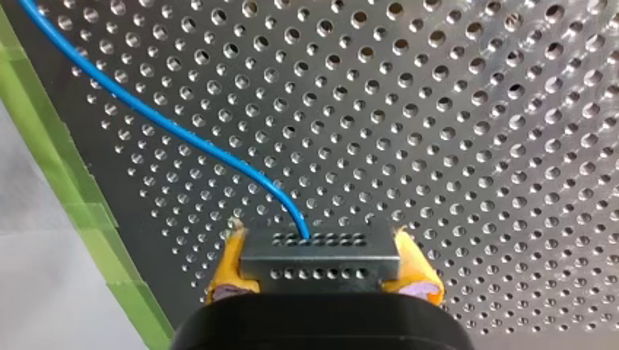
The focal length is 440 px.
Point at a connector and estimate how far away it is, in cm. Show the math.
Position in the image: (318, 266)
Endpoints: (241, 262), (397, 254)
Apparent size = √((397 − 241)² + (262 − 254)²) = 156 px
True size ≈ 4.0 cm
Distance = focal length × true size ÷ apparent size = 440 × 4.0 ÷ 156 = 11.3 cm
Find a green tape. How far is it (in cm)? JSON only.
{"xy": [51, 162], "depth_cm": 34.3}
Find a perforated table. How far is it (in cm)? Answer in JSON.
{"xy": [498, 110], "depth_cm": 26.8}
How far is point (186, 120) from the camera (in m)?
0.303
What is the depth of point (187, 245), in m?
0.370
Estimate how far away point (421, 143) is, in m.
0.285
